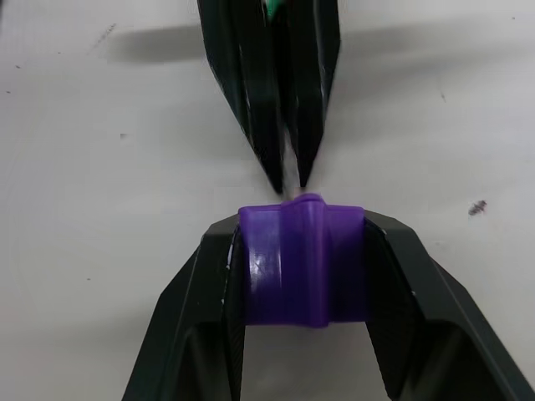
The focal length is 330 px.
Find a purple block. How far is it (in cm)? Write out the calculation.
Location: (301, 267)
Edges: (245, 262), (362, 259)
Size in the image = sqrt((362 - 245)^2 + (262 - 259)^2) = 117 px
True size: about 2.8 cm
Distance = focal length * true size / size in the image = 330 * 2.8 / 117 = 7.9 cm
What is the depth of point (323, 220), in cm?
7.7
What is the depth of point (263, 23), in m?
0.084
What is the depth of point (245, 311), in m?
0.079
